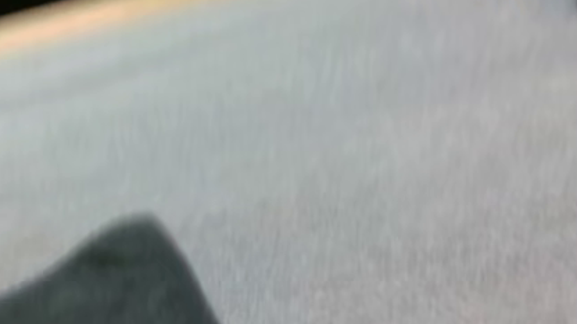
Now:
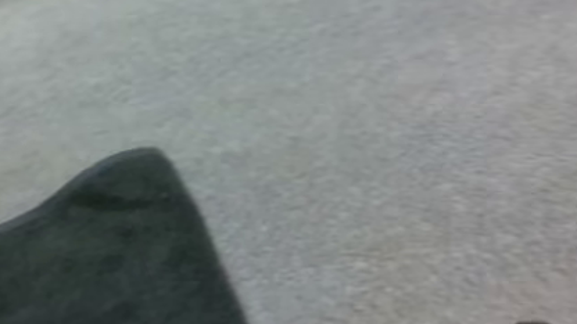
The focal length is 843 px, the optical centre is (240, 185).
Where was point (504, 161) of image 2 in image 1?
[428, 209]
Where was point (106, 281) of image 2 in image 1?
[114, 321]
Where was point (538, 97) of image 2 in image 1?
[453, 159]
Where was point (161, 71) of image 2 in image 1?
[149, 154]
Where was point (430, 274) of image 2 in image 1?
[374, 300]
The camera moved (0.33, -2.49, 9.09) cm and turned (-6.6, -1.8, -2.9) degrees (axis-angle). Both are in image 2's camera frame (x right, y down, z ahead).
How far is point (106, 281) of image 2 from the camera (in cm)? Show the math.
Same point in image 1: (114, 321)
Lens distortion: small
With the camera's turn undone = (114, 321) rotated by (6.6, 1.8, 2.9) degrees = (138, 217)
Disparity in y = 217 - 281 = -64 px
Pixels from centre = 217 - 185 = 32 px
Depth = (focal length * move down - pixels from centre * move ahead) / disparity = (843 * (-2.49) - 32 * 9.09) / (-64) = (-2099.07 - 290.88) / (-64) = -2389.95 / (-64) = 37.3 cm
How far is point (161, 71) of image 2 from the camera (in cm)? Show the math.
Same point in image 1: (149, 154)
Lens distortion: small
With the camera's turn undone = (149, 154) rotated by (6.6, 1.8, 2.9) degrees = (179, 52)
Disparity in y = 52 - 71 = -19 px
Pixels from centre = 52 - 185 = -133 px
Depth = (focal length * move down - pixels from centre * move ahead) / disparity = (843 * (-2.49) - (-133) * 9.09) / (-19) = (-2099.07 - (-1208.97)) / (-19) = -890.1 / (-19) = 46.8 cm
